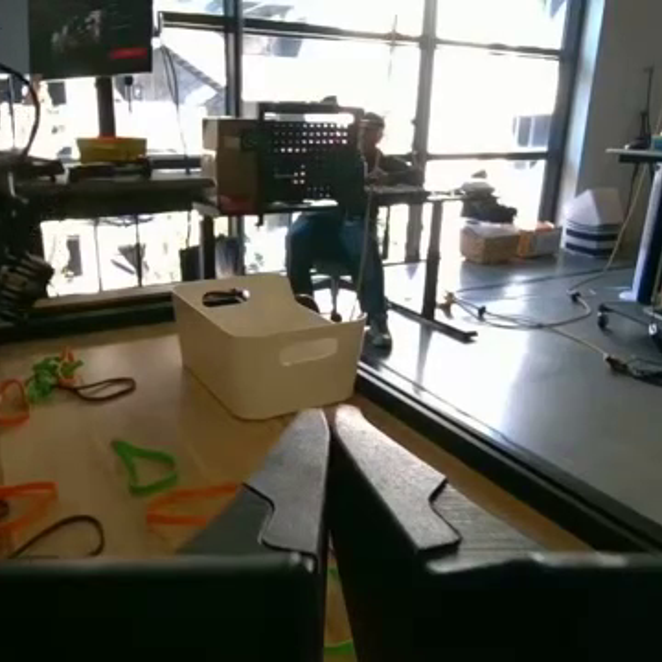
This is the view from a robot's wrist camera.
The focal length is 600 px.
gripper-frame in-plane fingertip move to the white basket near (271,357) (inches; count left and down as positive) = [0.6, 5.5]
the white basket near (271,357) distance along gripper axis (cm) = 36.7
